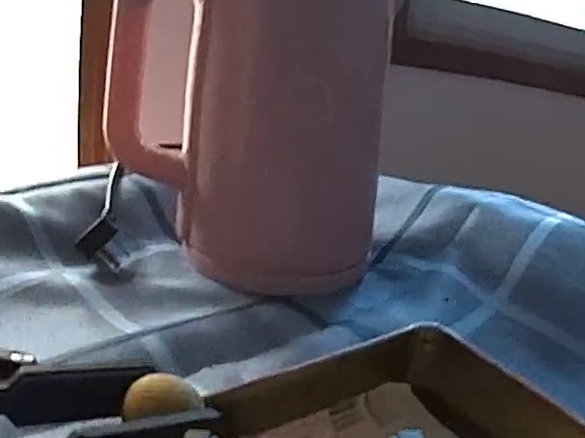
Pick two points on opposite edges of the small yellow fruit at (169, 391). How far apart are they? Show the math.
Actual size ~ 2.2 cm
Edge pixels: (124, 400), (195, 387)
Size in the image = sqrt((195 - 124)**2 + (400 - 387)**2) = 72 px
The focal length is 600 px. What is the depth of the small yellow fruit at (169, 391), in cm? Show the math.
Distance from the camera = focal length * actual size / size in the image = 600 * 2.2 / 72 = 18.3 cm
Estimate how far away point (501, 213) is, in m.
0.43
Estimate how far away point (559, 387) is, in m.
0.32
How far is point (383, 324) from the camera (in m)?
0.36
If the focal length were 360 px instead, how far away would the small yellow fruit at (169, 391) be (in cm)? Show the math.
Distance from the camera = focal length * actual size / size in the image = 360 * 2.2 / 72 = 11.0 cm
